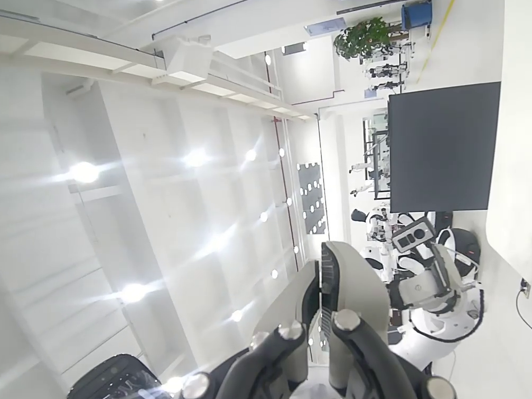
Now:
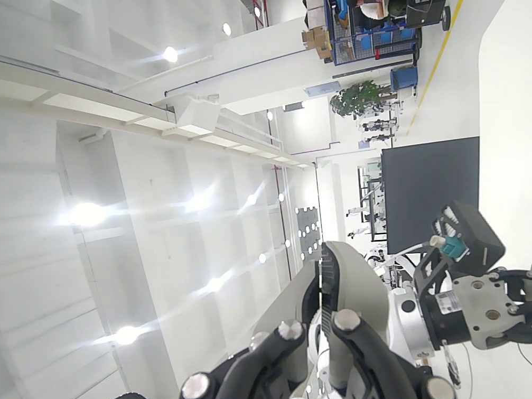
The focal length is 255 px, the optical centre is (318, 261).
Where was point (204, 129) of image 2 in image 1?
[196, 76]
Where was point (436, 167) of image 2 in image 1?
[448, 116]
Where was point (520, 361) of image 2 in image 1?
[517, 320]
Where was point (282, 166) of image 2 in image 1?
[282, 117]
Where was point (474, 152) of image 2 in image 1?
[491, 100]
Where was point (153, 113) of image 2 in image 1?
[141, 59]
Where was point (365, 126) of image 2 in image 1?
[372, 71]
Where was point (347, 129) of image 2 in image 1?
[353, 75]
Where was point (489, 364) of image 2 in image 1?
[485, 320]
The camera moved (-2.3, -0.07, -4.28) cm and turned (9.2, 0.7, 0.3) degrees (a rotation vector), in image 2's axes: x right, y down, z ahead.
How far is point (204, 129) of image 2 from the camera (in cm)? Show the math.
Same point in image 1: (196, 76)
Lens distortion: too large to triangulate
Depth by eye ≈ 428.4 cm
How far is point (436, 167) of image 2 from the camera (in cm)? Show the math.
Same point in image 1: (448, 116)
Lens distortion: small
Without the rotation = (448, 116) rotated by (-9.2, -0.7, -0.3) degrees = (434, 166)
Disparity in x = 434 - 436 = -2 px, too small to triangulate
Depth by eye ≈ 168.2 cm
